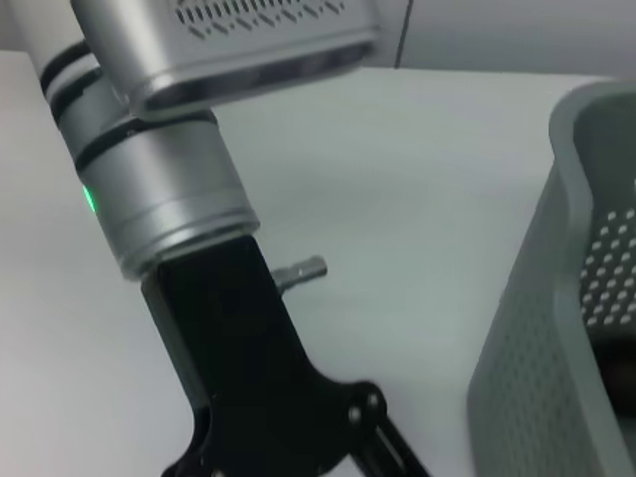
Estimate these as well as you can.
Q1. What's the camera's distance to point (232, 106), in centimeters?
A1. Around 64 cm.

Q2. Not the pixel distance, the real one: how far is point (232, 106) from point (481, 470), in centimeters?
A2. Approximately 33 cm.

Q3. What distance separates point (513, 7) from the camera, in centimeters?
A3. I'd say 72 cm.

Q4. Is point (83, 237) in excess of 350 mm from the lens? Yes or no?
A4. Yes.

